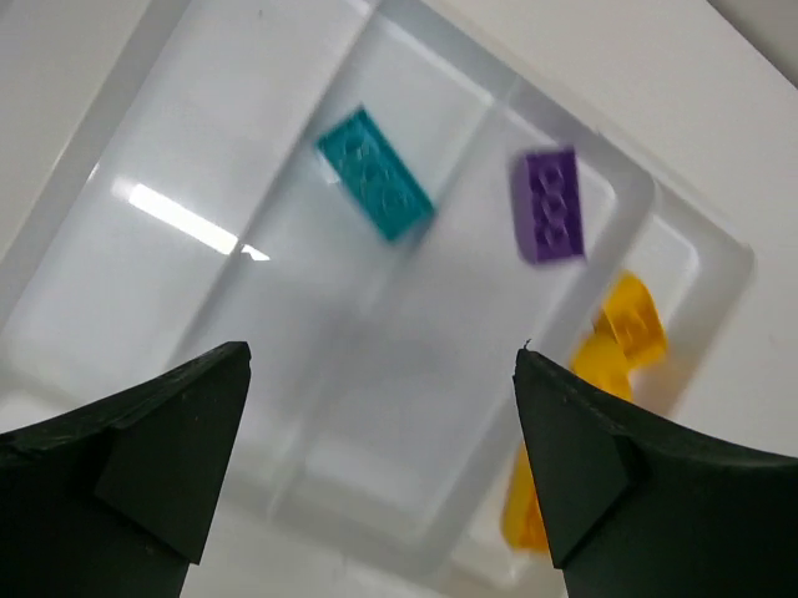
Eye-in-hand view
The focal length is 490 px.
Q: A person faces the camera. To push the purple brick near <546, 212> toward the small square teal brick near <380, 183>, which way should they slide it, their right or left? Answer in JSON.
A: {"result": "right"}
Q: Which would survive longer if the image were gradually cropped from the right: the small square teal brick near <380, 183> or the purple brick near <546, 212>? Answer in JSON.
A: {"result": "the small square teal brick"}
